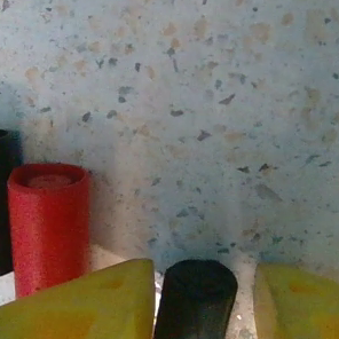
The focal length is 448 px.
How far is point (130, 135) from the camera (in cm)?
9.5
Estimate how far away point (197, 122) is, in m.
0.090
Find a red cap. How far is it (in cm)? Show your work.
Location: (48, 225)
Endpoints: (10, 232), (88, 227)
Size in pixels = sqrt((88 - 10)**2 + (232 - 227)**2) = 78 px
True size ~ 1.5 cm
Depth = focal length * true size / size in pixels = 448 * 1.5 / 78 = 8.6 cm
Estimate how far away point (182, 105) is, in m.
0.090
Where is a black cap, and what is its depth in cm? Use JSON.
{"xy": [193, 323], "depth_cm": 8.3}
